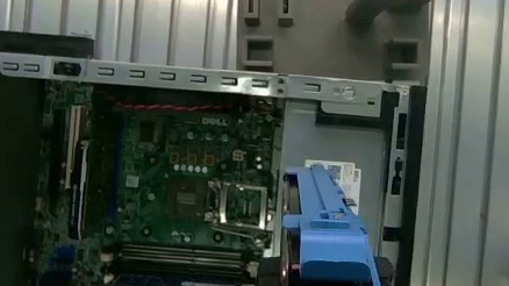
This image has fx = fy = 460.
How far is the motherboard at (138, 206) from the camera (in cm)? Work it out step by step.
Real size ≈ 25.1 cm
Edges: (37, 199), (273, 216)
Size in the image = √((273 - 37)² + (216 - 199)²) = 237 px
Distance = focal length · real size / size in the image = 460 · 25.1 / 237 = 48.7 cm
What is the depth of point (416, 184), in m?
0.336
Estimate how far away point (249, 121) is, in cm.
48.9
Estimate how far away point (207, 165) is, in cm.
48.7
